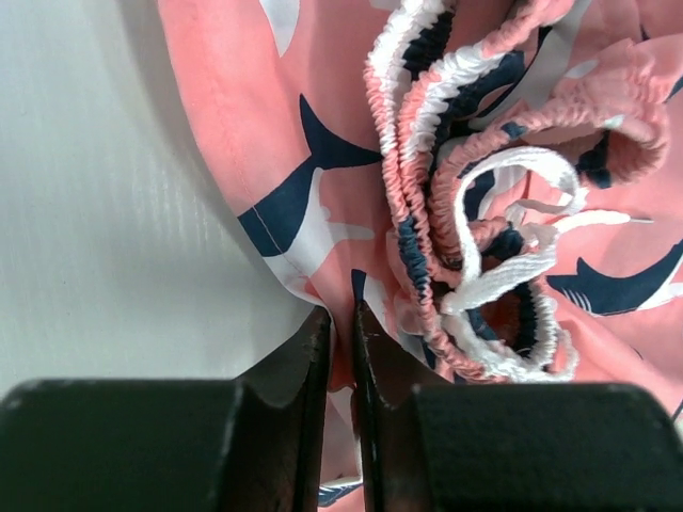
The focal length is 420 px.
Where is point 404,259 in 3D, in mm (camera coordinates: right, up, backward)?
(19, -1, -121)

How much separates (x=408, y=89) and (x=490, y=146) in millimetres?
29

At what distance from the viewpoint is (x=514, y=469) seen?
0.099 feet

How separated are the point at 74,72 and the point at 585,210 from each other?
0.169 m

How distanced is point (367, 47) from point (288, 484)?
12.1 cm

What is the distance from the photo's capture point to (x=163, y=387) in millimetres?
35

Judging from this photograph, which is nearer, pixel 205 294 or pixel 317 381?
pixel 317 381

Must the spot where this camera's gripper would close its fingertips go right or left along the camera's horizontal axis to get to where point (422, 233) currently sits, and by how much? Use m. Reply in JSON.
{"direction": "right", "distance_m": 0.025}

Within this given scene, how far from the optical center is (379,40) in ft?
0.376

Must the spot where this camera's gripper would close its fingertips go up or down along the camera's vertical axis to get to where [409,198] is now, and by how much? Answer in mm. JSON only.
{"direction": "up", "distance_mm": 34}

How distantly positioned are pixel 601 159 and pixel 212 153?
0.380 feet

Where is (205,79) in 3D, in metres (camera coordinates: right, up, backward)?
(-0.036, 0.047, -0.112)

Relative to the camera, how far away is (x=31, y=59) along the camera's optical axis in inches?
4.11

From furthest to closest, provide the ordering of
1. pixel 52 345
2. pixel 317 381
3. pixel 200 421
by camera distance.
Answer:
pixel 52 345 > pixel 317 381 > pixel 200 421

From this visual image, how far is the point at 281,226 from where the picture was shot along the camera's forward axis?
0.414 ft

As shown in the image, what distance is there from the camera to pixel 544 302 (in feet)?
0.405

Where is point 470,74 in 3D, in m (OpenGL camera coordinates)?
(0.036, 0.049, -0.112)

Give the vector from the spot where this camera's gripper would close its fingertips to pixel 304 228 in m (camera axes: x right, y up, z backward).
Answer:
(-0.008, 0.026, 0.021)

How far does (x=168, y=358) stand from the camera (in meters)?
0.132

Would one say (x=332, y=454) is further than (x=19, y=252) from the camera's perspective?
Yes

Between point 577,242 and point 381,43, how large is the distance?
105 millimetres

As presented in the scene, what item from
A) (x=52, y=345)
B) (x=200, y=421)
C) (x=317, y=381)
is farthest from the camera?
(x=52, y=345)

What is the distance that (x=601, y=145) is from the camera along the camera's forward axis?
124 mm

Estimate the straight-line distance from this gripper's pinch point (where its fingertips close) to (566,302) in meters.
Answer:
0.089

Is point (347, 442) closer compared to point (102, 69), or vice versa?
point (102, 69)

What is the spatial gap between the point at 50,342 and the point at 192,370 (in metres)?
0.041

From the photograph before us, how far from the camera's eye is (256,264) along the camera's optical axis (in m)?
0.140
